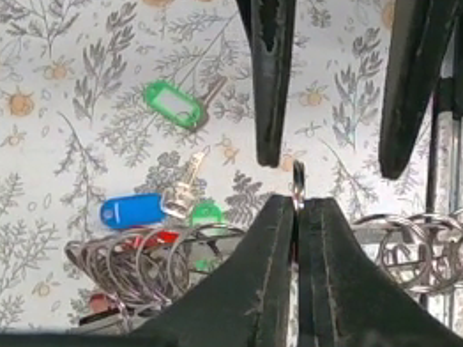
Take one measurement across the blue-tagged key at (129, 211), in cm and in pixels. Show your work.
True size ≈ 4.3 cm
Edge pixels: (100, 216), (162, 206)
Size in the image = √((162 − 100)² + (216 − 206)²) = 63 px
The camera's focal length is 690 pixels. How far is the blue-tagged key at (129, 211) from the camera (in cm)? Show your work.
Distance = focal length × true size ÷ size in the image = 690 × 4.3 ÷ 63 = 47.1 cm
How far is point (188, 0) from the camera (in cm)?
57.4
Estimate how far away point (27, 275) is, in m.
0.476
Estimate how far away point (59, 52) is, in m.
0.548
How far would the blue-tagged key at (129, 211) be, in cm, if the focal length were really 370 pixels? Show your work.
Distance = focal length × true size ÷ size in the image = 370 × 4.3 ÷ 63 = 25.3 cm
